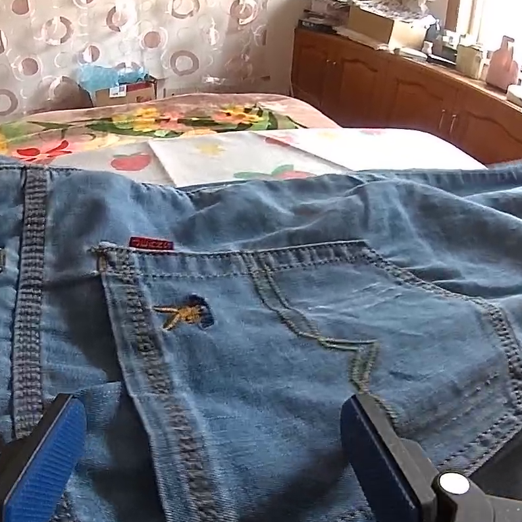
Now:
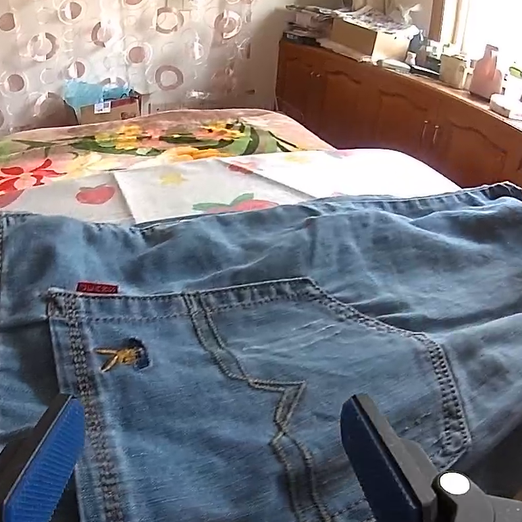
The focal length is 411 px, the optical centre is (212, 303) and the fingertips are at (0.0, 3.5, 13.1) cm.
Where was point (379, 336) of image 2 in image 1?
[438, 299]
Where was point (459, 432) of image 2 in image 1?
out of view
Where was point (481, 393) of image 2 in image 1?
out of view
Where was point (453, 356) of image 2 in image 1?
[512, 319]
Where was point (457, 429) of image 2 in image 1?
out of view
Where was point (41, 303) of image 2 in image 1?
[91, 258]
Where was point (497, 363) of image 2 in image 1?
out of view
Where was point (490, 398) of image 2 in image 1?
out of view
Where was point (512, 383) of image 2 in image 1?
out of view
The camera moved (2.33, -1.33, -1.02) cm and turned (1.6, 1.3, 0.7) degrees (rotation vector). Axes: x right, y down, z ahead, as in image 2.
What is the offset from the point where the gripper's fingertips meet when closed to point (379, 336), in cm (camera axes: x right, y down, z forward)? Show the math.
Match in image 1: (438, 299)
Lens distortion: too large to triangulate
Depth by eye ≈ 18.4 cm
Right of the camera ≈ 7.9 cm
Down from the camera ≈ 1.5 cm
From the fingertips = (right, down, depth) - fingertips = (7.9, 1.5, 18.4) - (0.0, 3.5, 13.1) = (7.9, -2.0, 5.3) cm
Between the fingers? no
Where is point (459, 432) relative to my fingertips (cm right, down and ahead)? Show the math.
Match in image 1: out of view, so can't triangulate
Depth by eye ≈ 13.6 cm
Right of the camera ≈ 9.8 cm
Down from the camera ≈ 5.1 cm
From the fingertips = (right, down, depth) - fingertips = (9.8, 5.1, 13.6) - (0.0, 3.5, 13.1) = (9.8, 1.6, 0.5) cm
Between the fingers? no
